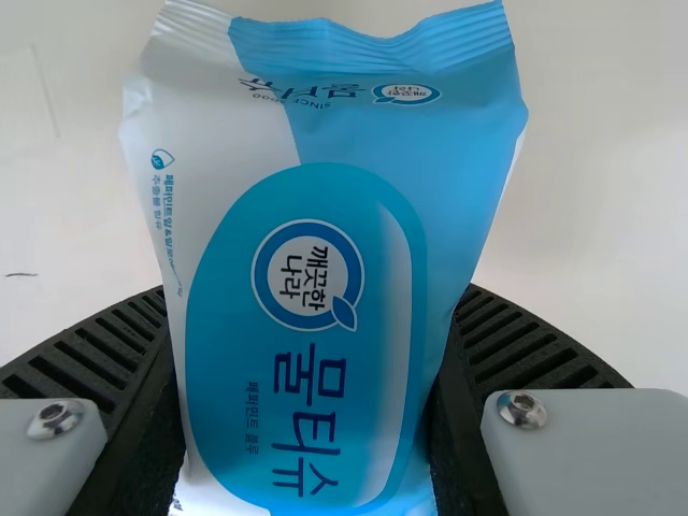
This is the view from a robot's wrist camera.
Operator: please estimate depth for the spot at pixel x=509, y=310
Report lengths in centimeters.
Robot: About 9.4 centimeters.
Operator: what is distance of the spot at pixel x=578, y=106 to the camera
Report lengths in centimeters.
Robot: The depth is 18.3 centimeters.
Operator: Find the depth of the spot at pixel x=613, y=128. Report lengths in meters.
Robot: Estimated at 0.181 meters.
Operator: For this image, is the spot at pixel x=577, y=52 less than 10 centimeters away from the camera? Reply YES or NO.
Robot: NO
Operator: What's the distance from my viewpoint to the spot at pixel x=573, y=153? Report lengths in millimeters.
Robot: It's roughly 185 millimeters from the lens.
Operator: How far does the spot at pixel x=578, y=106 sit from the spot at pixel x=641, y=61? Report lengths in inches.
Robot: The distance is about 1.1 inches.
